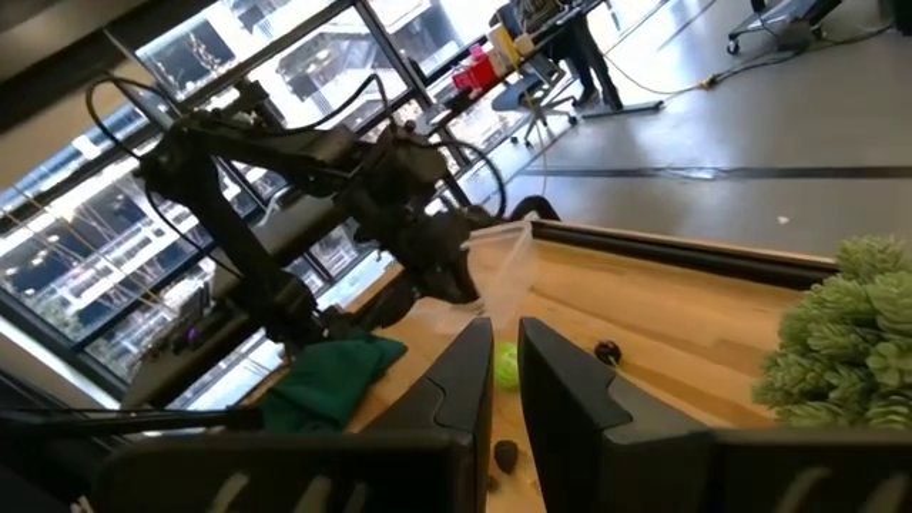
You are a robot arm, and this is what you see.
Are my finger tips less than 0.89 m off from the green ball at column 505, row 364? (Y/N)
Y

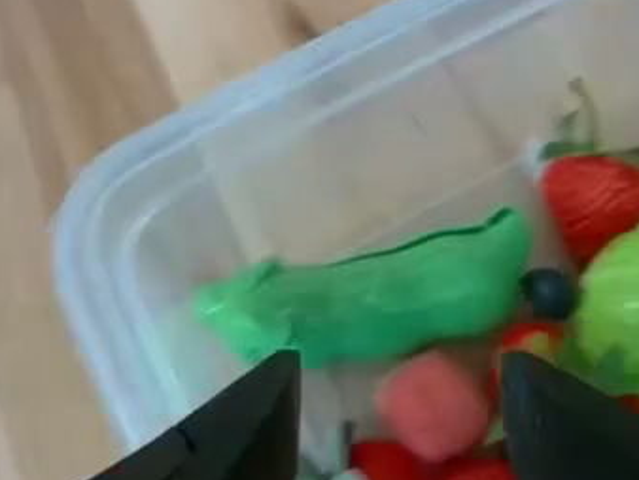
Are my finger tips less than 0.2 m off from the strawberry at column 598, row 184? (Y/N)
Y

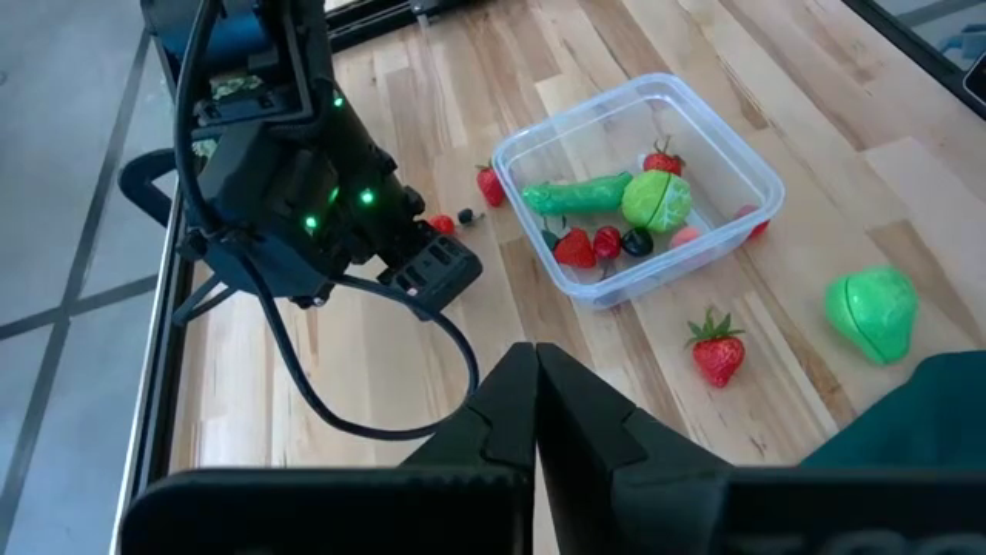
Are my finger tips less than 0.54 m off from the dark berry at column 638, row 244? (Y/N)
Y

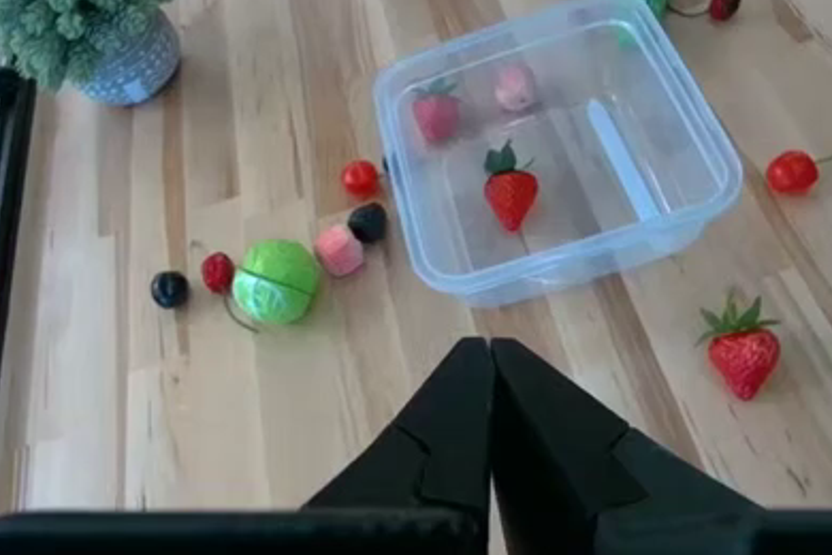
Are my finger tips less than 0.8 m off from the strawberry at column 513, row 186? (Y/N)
Y

